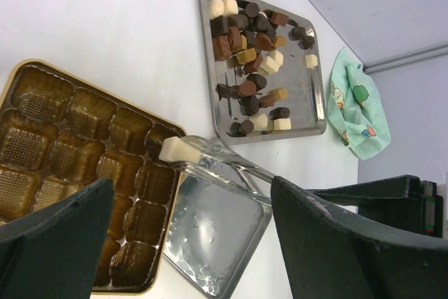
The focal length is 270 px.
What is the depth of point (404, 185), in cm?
23.9
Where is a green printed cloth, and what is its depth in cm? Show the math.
Pixel: (355, 112)
Opposite edges: (332, 71), (382, 149)
Apparent size = √((382 − 332)² + (149 − 71)²) = 93 px
Actual size ≈ 22.4 cm
Distance from the camera = focal length × actual size / apparent size = 270 × 22.4 / 93 = 65.0 cm
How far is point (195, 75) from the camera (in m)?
0.40
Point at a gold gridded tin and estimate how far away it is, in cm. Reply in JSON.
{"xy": [69, 136], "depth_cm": 27.4}
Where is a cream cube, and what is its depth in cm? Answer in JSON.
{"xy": [281, 123], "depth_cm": 49.9}
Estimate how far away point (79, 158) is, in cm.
28.0
